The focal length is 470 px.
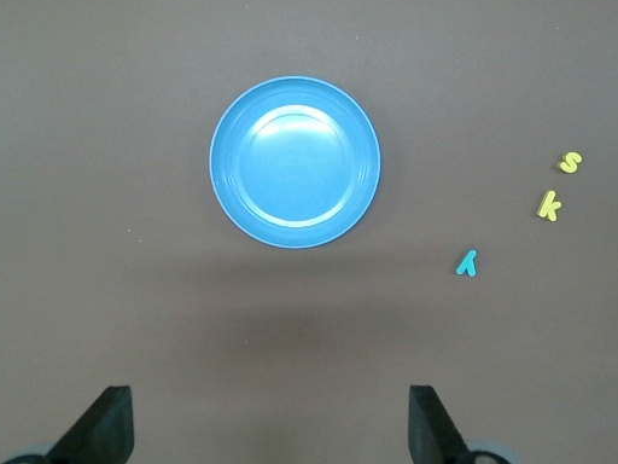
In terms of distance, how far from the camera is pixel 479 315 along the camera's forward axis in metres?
0.593

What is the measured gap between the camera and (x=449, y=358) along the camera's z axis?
60.2cm

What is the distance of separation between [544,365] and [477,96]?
35.1cm

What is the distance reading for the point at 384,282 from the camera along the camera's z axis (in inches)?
23.05

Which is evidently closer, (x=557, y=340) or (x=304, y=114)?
(x=304, y=114)

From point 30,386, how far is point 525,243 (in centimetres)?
66.2

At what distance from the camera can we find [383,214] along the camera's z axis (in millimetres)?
571

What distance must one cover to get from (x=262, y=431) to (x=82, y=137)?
43.8 centimetres

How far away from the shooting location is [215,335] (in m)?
0.598

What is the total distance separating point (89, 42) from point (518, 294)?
23.70 inches

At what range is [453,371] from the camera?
23.82 inches

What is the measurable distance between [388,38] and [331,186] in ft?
0.604

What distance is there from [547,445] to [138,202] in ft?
2.012

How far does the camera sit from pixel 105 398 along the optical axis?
139 millimetres

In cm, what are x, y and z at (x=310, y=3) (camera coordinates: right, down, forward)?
(0.2, -26.4, 53.0)

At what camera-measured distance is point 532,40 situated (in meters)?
0.536

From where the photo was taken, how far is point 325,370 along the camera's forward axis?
60.5cm

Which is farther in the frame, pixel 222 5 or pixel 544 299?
pixel 544 299

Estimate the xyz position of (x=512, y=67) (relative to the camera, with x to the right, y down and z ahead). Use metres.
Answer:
(0.237, -0.192, 0.541)

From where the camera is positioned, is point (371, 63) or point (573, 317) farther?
point (573, 317)

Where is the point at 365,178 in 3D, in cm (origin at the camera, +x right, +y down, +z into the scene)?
(6.6, -6.3, 55.1)
